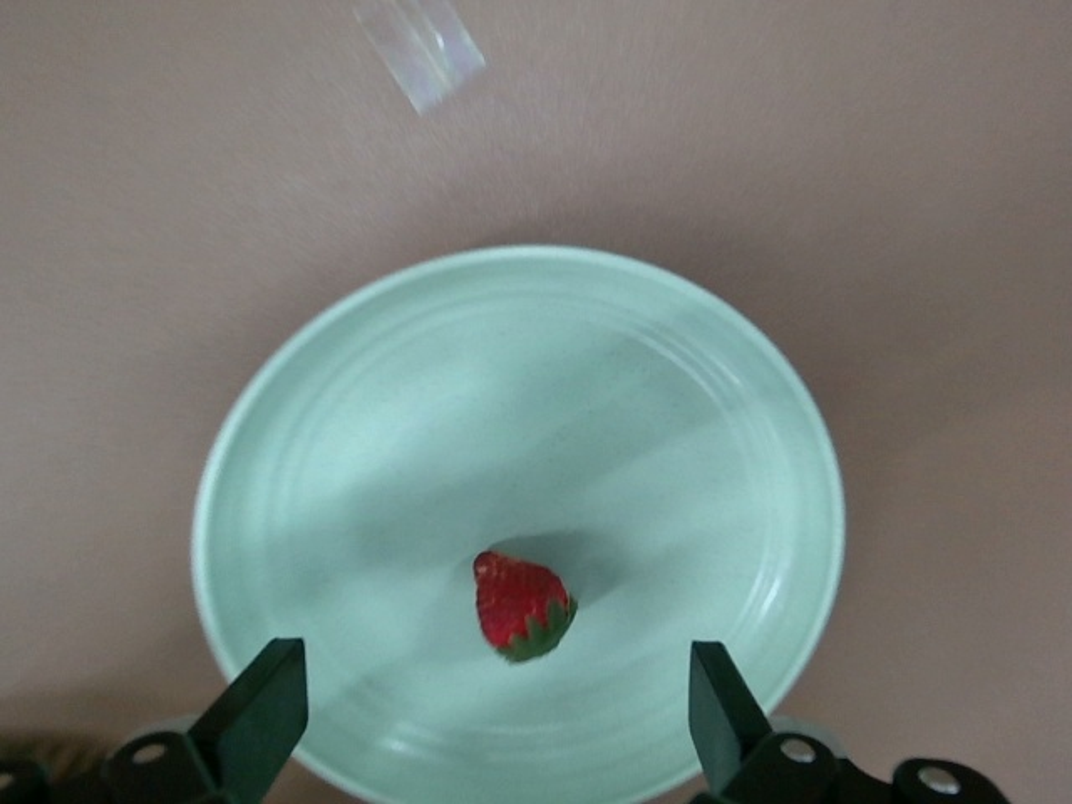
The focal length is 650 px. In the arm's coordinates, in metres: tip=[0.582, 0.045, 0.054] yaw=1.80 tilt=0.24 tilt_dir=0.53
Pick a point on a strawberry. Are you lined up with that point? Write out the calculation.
Strawberry: pixel (523, 608)
Where the gripper would land: (497, 549)
Gap right in the image ≈ 0.007 m
Gap up in the image ≈ -0.011 m
Image right, in the arm's axes = (cos(yaw), sin(yaw)) = (cos(1.80), sin(1.80)) = (-0.227, 0.974)
Image up, in the arm's axes = (-sin(yaw), cos(yaw)) = (-0.974, -0.227)
Move = gap right × image right + gap up × image up = 0.007 × (-0.227, 0.974) + (-0.011) × (-0.974, -0.227) = (0.009, 0.009) m
Goal = tip + move = (0.582, 0.045) + (0.009, 0.009) = (0.591, 0.054) m
Length of the move = √(0.009² + 0.009²) = 0.013 m
Lined up (within 0.02 m)? 0.013 < 0.02, so yes
